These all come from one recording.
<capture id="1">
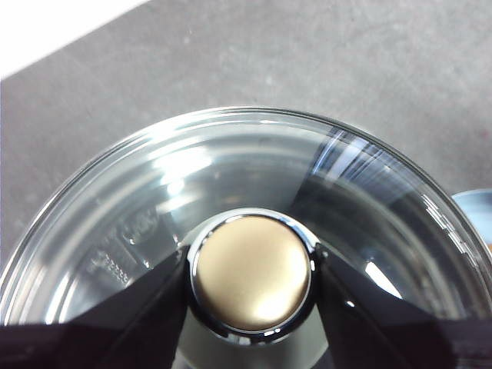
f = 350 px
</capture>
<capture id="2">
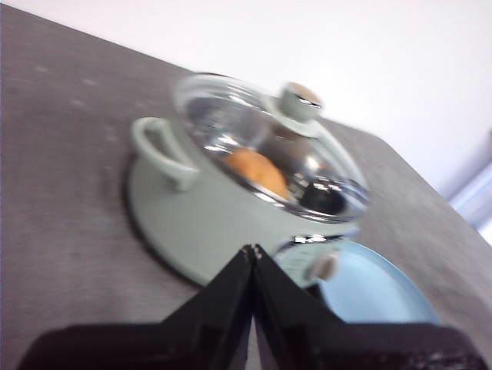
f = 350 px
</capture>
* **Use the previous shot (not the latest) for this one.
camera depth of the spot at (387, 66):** 18.6 inches.
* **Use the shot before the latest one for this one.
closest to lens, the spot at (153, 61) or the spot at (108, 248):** The spot at (108, 248).
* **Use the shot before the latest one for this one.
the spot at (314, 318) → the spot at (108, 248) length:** 4.2 inches.
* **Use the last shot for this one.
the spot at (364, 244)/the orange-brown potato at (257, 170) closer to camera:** The orange-brown potato at (257, 170).
